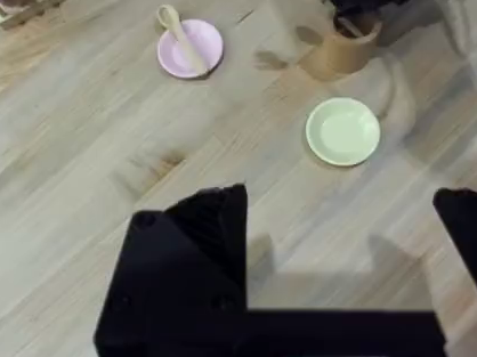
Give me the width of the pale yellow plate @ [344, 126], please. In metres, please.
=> 0.079
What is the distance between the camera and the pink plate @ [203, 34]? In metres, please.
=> 0.504
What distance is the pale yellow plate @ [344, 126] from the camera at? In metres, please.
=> 0.461
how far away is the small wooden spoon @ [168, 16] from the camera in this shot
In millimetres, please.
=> 511
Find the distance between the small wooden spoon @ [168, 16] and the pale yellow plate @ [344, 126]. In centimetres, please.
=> 25.3
